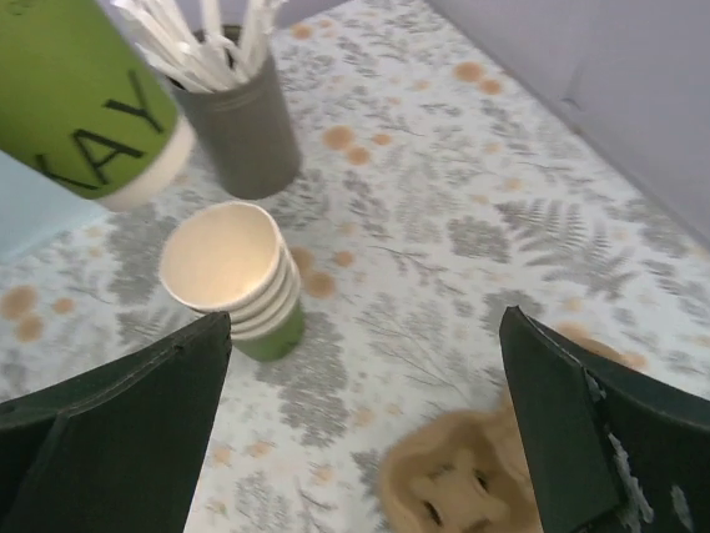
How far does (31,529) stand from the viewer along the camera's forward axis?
6.8 centimetres

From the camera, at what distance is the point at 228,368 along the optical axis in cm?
47.7

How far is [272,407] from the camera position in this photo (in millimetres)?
454

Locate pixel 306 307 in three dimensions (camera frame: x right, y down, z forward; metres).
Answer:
(-0.049, 0.042, 0.501)

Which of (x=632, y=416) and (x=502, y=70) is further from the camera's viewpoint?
(x=502, y=70)

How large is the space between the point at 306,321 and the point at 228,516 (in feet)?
0.599

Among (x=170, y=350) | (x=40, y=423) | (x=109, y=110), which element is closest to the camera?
(x=40, y=423)

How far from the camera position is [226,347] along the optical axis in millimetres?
148

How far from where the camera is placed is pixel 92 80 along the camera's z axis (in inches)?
7.61

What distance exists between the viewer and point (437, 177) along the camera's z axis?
1.851 feet

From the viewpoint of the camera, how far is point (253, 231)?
0.363 meters

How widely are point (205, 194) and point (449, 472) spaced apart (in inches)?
16.07

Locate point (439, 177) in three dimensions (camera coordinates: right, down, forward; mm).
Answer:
(98, -102, 564)

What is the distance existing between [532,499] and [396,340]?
18.5 centimetres

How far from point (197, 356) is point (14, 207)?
1.732 feet

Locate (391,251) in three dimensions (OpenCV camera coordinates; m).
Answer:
(0.039, -0.016, 0.522)

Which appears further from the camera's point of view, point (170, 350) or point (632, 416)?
point (170, 350)

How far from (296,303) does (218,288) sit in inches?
3.02

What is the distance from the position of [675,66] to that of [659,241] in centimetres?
17.1

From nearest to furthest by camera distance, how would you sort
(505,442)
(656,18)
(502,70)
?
(505,442) < (656,18) < (502,70)

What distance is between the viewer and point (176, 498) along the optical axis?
111 millimetres

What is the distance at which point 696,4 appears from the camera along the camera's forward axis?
15.90 inches

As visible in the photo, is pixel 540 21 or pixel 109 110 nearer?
pixel 109 110
